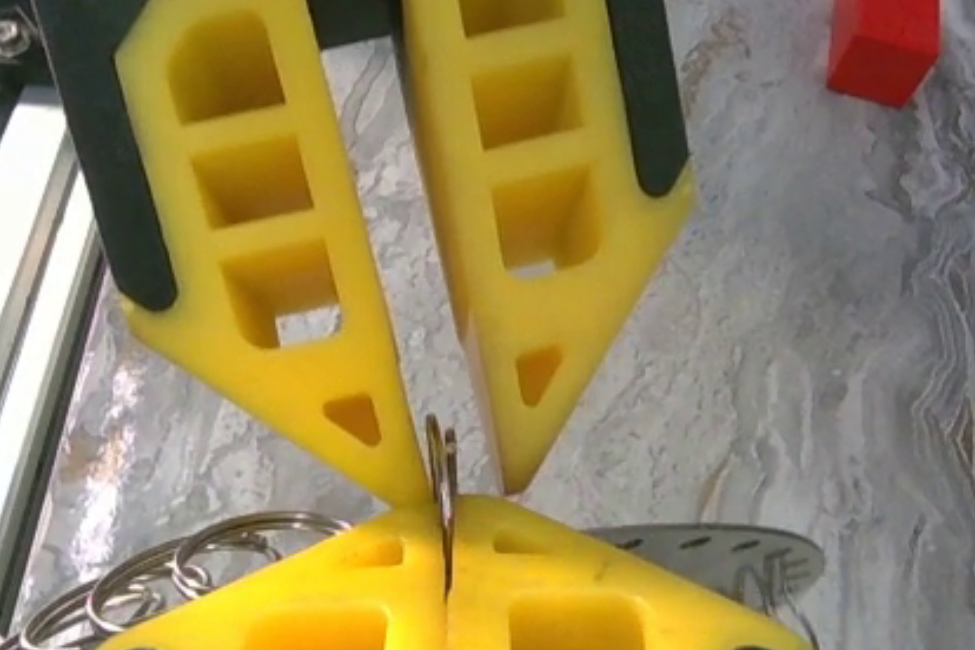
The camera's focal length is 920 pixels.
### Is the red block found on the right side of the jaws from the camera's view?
Yes.

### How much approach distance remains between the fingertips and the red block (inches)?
9.9 in.

